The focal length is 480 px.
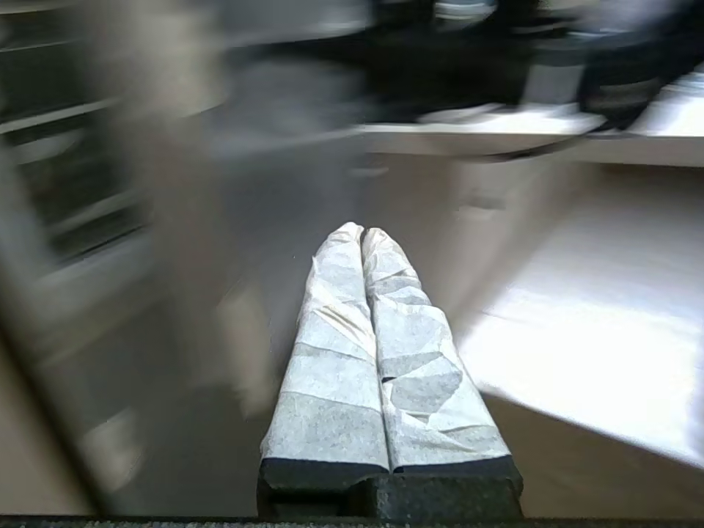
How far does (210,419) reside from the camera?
65.5 centimetres

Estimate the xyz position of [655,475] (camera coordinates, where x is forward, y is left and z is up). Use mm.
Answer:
(1179, -709, -498)

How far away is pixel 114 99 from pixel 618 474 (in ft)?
4.313

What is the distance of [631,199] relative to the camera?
2.513 m

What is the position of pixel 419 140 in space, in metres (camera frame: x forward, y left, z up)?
(0.870, -0.115, 0.219)

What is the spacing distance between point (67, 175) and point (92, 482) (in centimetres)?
37.9

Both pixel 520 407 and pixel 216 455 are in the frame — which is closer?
pixel 216 455

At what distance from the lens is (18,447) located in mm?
520

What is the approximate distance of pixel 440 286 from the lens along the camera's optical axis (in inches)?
53.42

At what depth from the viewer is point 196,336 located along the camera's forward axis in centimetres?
61.3

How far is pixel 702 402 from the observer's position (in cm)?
135.5

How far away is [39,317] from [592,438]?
51.42 inches

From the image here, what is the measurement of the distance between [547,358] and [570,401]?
195 mm

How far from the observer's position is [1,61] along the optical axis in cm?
43.9

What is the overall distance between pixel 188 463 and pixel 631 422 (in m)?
1.187

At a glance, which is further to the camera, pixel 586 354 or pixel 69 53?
pixel 586 354

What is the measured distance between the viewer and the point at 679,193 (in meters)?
2.465

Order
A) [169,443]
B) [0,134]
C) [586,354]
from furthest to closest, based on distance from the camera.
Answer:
[586,354] → [169,443] → [0,134]

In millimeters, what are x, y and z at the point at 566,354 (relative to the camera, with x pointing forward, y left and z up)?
(1585, -676, -288)

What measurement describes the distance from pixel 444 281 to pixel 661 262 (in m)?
1.150

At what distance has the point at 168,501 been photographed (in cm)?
61.7

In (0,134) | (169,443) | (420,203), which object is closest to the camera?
(0,134)

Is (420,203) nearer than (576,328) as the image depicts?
Yes
